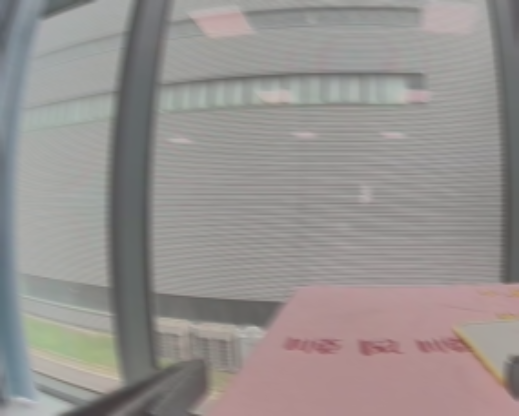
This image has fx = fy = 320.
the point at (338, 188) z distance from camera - 1.14m
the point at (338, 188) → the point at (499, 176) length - 0.61m
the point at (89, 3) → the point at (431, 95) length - 1.66m
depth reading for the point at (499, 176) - 0.96m
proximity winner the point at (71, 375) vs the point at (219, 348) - the point at (219, 348)
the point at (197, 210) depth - 1.30m
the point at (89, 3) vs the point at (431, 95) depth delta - 0.38m
